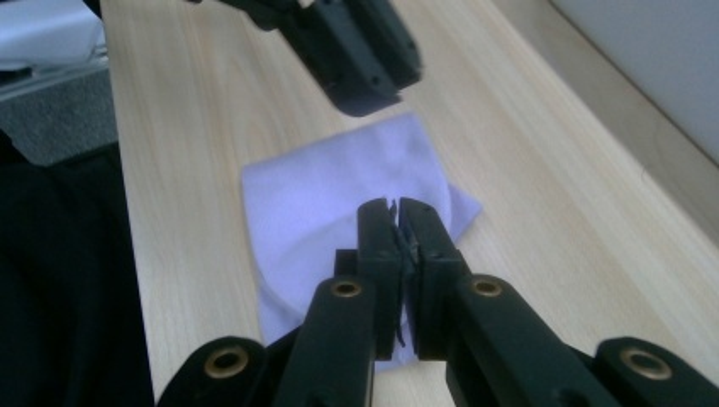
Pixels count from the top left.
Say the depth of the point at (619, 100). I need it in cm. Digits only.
19.0

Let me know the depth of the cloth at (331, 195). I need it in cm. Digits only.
16.7

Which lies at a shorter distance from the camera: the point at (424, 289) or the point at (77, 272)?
point at (424, 289)

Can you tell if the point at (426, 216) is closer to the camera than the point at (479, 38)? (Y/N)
Y

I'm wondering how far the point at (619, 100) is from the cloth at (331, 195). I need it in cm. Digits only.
15.8

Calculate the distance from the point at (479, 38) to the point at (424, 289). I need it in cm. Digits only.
19.1

